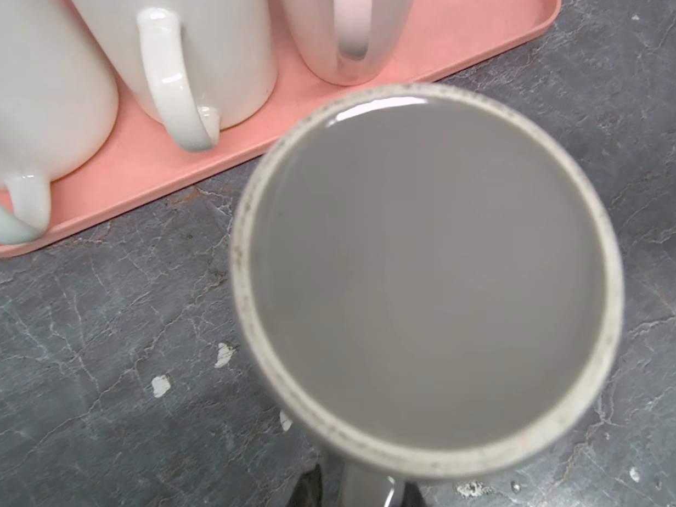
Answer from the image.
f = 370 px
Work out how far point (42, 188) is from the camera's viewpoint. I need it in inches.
around 7.3 inches
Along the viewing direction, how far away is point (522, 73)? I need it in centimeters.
around 24.2 centimeters
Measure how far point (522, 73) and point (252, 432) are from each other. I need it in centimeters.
around 25.6 centimeters
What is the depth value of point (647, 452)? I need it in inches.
around 6.1 inches
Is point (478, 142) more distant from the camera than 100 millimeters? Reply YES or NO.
NO
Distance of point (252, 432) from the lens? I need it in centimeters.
around 16.0 centimeters
